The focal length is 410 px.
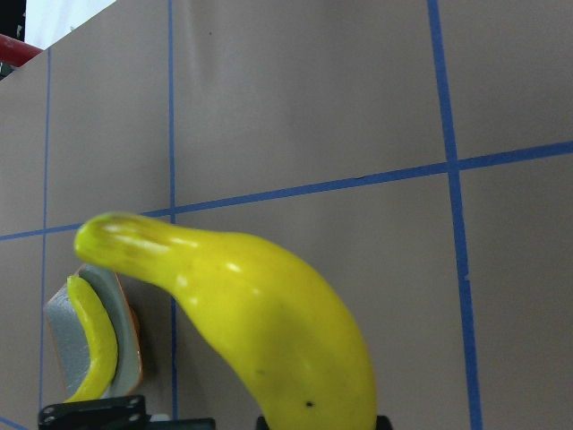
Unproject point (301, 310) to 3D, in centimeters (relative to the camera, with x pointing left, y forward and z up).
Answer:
(-0.4, 12.1, -2.8)

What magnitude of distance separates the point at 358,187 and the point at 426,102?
107 millimetres

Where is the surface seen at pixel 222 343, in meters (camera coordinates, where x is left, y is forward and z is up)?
(0.019, 0.125, -0.039)

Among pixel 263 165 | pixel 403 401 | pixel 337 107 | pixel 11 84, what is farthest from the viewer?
pixel 11 84

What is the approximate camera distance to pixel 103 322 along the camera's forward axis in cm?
60.3

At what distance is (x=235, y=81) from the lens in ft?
1.831

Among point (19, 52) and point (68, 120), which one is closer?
point (68, 120)

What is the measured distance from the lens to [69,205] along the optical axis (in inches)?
31.32

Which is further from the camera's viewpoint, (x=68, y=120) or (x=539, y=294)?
(x=68, y=120)

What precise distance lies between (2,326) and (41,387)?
0.222 metres

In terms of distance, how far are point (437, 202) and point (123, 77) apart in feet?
1.914

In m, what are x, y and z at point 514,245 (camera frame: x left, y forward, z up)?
(-0.193, 0.350, -0.027)

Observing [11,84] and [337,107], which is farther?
[11,84]

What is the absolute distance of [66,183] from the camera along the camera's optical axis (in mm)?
807

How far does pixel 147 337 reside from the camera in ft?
2.053

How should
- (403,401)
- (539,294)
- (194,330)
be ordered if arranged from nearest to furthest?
(539,294), (403,401), (194,330)

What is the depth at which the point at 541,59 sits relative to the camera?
348mm

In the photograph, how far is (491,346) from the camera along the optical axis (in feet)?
1.165

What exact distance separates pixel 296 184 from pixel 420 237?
15.8 centimetres

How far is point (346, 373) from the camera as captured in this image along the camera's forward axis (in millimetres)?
122

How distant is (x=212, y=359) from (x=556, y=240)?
1.366 feet

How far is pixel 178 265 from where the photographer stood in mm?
135

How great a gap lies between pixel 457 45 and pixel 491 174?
0.129 meters
